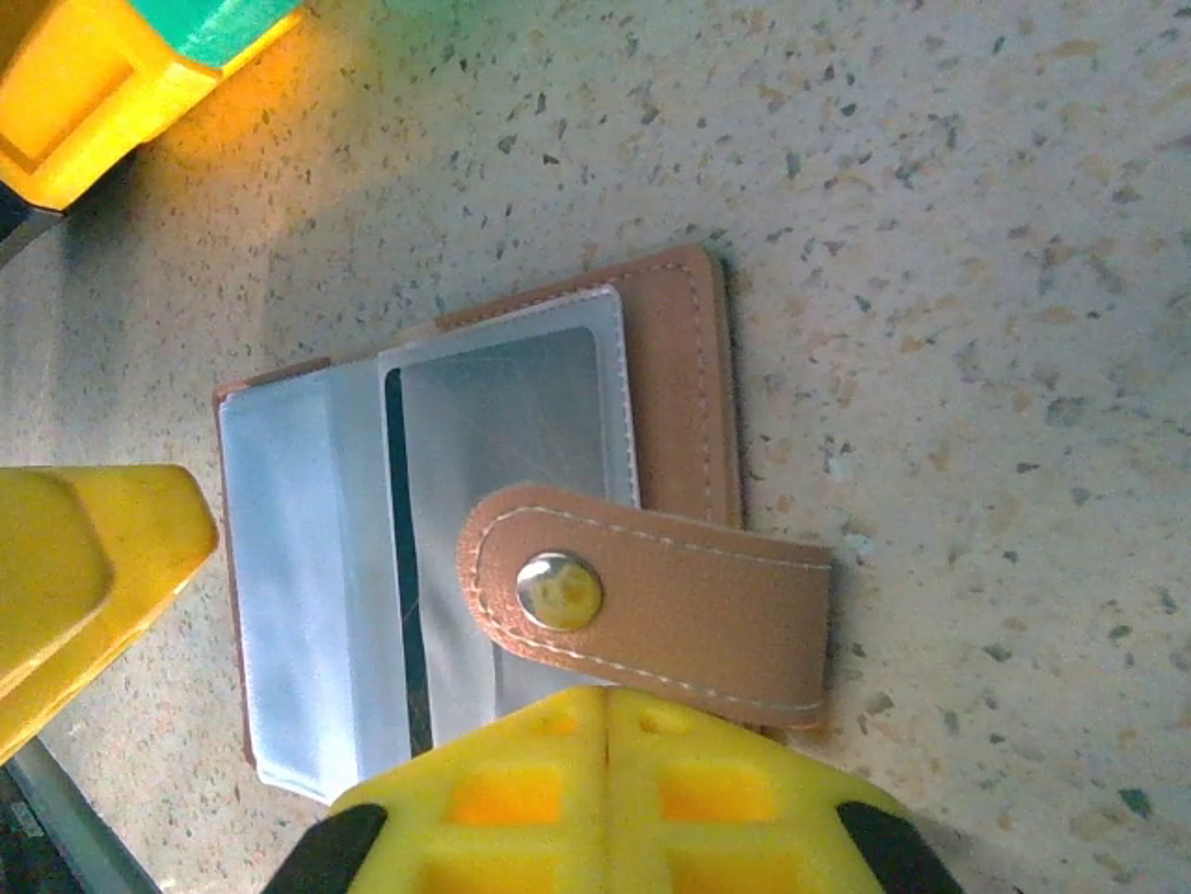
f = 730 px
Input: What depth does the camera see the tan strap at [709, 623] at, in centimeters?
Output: Maybe 8.1 centimeters.
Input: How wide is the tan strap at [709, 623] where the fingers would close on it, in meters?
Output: I'd say 0.020 meters.
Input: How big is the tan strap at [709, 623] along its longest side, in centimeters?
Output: About 4.2 centimeters, I think.
